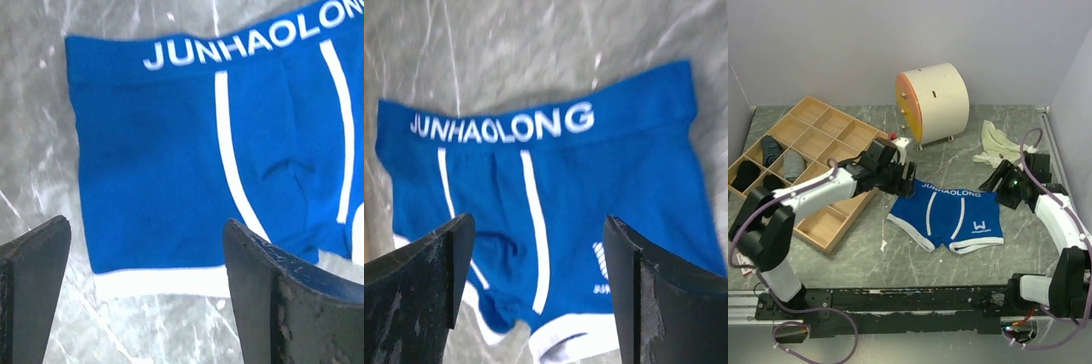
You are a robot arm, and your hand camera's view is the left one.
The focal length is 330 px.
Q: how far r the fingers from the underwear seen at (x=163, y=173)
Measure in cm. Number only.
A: 8.9
